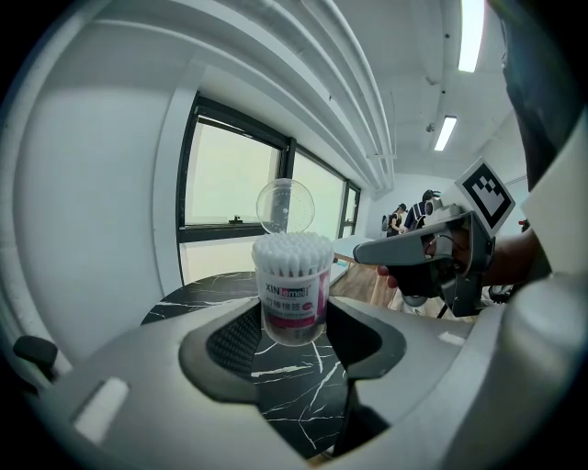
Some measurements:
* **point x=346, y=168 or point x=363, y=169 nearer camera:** point x=346, y=168
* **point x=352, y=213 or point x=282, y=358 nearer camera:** point x=282, y=358
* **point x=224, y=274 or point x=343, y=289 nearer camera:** point x=224, y=274
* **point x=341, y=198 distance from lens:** 2.60 meters
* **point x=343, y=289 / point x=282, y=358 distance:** 1.88 meters
